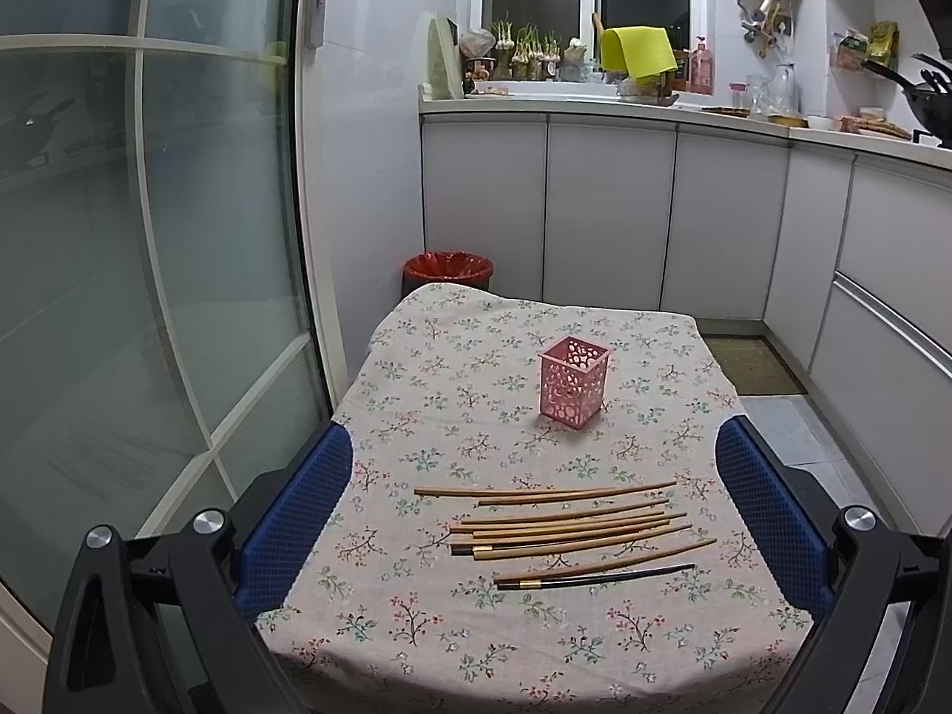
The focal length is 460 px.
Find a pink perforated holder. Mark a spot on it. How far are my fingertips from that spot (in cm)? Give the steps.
Where the fingertips would meet: pixel (535, 417), depth ≈ 13.1 cm
Pink perforated holder: pixel (572, 380), depth ≈ 60.4 cm
Ahead = object depth - fingertip depth = 60.4 - 13.1 = 47.3 cm
Right of the fingertips ≈ 5.0 cm
Down from the fingertips ≈ 7.5 cm
Straight-line distance = √(ahead² + right² + down²) = √(47.3² + 5.0² + 7.5²) = 48.2 cm
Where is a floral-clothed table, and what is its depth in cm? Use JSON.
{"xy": [467, 646], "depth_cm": 31.1}
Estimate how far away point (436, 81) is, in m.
1.375
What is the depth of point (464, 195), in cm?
143.8
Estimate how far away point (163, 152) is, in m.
0.272
